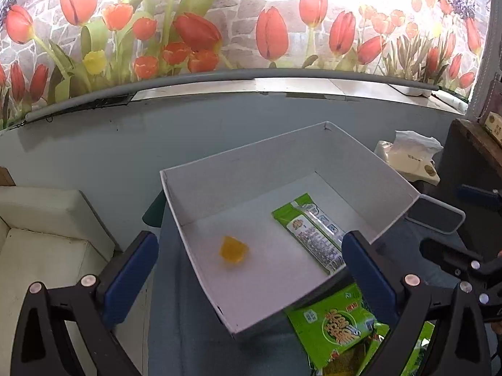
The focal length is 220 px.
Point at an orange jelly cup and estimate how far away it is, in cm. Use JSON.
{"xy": [233, 250], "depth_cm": 28.8}
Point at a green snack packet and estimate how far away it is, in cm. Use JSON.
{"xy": [312, 231], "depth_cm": 31.8}
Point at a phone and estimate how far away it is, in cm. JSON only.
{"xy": [435, 216], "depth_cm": 30.8}
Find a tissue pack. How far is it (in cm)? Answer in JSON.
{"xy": [412, 156], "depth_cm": 35.8}
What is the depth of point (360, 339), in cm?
17.1
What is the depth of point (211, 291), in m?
0.261
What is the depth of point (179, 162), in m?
0.527
